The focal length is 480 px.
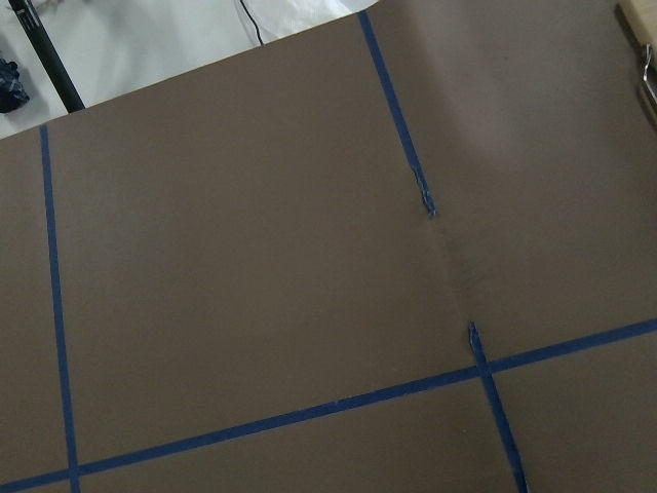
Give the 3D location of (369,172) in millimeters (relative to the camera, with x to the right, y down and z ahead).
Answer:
(40, -77, 478)

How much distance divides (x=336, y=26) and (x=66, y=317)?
43.0cm

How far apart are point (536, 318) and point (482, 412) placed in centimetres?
9.3

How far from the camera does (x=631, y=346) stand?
39.7 cm

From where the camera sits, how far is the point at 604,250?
0.419 metres

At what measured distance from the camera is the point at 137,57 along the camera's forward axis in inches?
27.76

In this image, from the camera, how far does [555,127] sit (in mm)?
453

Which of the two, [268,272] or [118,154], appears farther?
[118,154]

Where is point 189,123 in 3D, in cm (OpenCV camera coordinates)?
(-15.6, -14.0, 53.4)

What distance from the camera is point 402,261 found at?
451mm

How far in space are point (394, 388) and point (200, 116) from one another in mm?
355

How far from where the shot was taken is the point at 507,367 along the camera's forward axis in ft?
1.350

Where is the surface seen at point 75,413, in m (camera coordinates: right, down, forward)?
(-0.255, 0.165, 0.479)

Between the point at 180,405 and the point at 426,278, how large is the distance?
0.264 m

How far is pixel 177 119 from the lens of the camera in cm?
53.8

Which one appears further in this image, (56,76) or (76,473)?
(56,76)

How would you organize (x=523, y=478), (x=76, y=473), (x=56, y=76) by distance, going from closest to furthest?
(x=523, y=478)
(x=76, y=473)
(x=56, y=76)

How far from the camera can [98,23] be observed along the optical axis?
736 mm

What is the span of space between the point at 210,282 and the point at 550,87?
386 mm

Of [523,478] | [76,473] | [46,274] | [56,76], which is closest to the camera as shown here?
[523,478]

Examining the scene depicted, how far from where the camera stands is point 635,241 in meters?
0.415

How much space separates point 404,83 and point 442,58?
0.154ft
